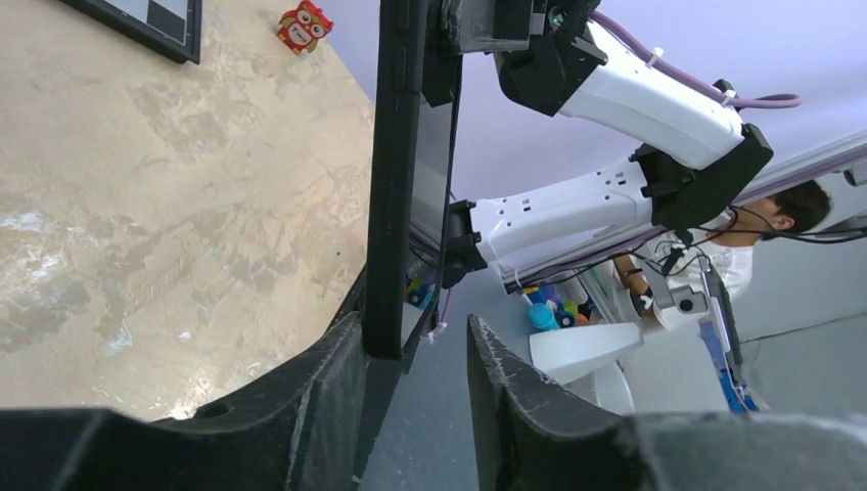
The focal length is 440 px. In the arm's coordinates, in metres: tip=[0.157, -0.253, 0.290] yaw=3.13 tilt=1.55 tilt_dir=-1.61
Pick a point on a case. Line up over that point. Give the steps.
Case: at (394, 152)
Going straight down, the gripper lands at: (93, 458)
Gap right in the image ≈ -0.047 m (as if seen from straight overhead; perspective puts the point's pixel right of the landing spot)
Gap up in the image ≈ 0.017 m
Image right, in the arm's axes = (cos(yaw), sin(yaw)) = (cos(3.13), sin(3.13)) = (-1.000, 0.012)
Image up, in the arm's axes = (-sin(yaw), cos(yaw)) = (-0.012, -1.000)
Move = gap right × image right + gap up × image up = -0.047 × (-1.000, 0.012) + 0.017 × (-0.012, -1.000) = (0.047, -0.018) m
New position = tip + move = (0.157, -0.253) + (0.047, -0.018) = (0.204, -0.271) m
Distance to move = √(0.047² + (-0.018)²) = 0.050 m
Lined up before the move (within 0.02 m)? 0.050 ≥ 0.02, so no
